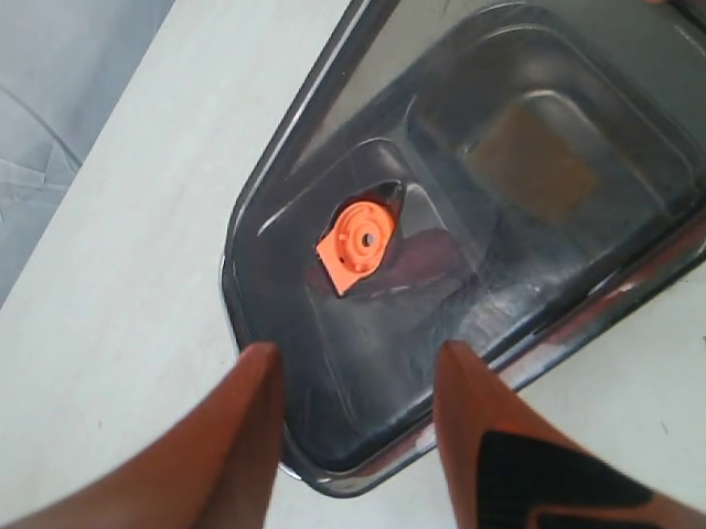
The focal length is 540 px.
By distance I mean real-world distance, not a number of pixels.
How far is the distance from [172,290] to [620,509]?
399mm

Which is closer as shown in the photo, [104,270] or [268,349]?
[268,349]

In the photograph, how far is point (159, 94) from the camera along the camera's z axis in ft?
1.674

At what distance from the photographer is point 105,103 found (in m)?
0.602

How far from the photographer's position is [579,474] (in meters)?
0.069

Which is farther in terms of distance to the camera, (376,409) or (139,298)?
(139,298)

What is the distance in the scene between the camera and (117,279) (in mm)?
469

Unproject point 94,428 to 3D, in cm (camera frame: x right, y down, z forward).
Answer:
(-20.2, 14.9, 43.2)

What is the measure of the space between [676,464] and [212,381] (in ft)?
0.896

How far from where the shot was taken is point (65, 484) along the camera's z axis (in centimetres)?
43.5

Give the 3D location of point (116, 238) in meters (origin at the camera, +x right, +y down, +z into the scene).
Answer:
(-0.209, -0.001, 0.487)

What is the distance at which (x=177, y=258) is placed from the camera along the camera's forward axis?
431 millimetres

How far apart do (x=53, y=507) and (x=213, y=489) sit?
1.8cm

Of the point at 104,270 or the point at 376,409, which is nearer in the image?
the point at 376,409

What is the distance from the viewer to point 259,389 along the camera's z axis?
9.5 centimetres

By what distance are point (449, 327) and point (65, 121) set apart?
49.9 cm

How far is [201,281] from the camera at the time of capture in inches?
16.04
